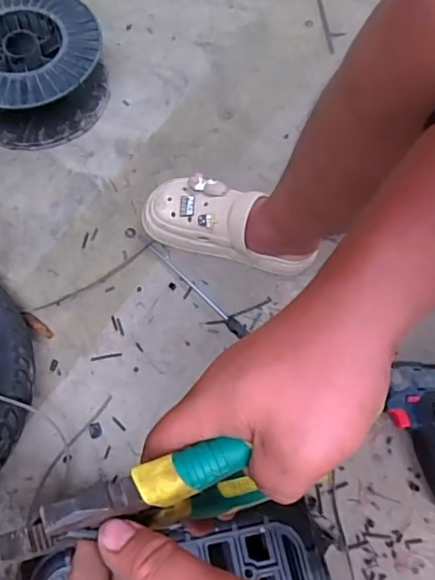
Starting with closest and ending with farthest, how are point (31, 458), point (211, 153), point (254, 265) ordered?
1. point (31, 458)
2. point (254, 265)
3. point (211, 153)

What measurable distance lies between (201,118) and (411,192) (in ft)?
2.642

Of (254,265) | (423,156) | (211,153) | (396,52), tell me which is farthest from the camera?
(211,153)

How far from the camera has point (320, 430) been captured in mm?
220

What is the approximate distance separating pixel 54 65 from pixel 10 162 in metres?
0.183

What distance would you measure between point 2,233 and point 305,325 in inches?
28.25

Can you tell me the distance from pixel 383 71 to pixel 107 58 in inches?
30.42

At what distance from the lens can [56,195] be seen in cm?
86.7

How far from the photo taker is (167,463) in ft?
0.789

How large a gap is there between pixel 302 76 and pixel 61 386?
77.2 centimetres

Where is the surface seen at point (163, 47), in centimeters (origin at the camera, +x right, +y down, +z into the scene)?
(-11.3, -50.0, 105.0)

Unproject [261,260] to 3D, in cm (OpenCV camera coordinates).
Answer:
(6.7, -4.8, 82.7)

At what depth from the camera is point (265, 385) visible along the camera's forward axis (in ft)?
0.737

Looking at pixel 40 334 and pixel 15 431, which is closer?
pixel 15 431

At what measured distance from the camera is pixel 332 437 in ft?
0.723

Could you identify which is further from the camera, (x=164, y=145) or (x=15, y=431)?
(x=164, y=145)

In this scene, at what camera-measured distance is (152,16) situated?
1094mm

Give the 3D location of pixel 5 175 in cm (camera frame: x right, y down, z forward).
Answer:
(-37.2, -20.0, 87.3)

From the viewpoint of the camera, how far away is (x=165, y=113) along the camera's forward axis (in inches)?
39.38

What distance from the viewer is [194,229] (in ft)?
2.625

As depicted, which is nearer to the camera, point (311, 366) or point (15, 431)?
point (311, 366)

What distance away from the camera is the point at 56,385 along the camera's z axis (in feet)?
2.431

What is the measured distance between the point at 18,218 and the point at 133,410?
376mm
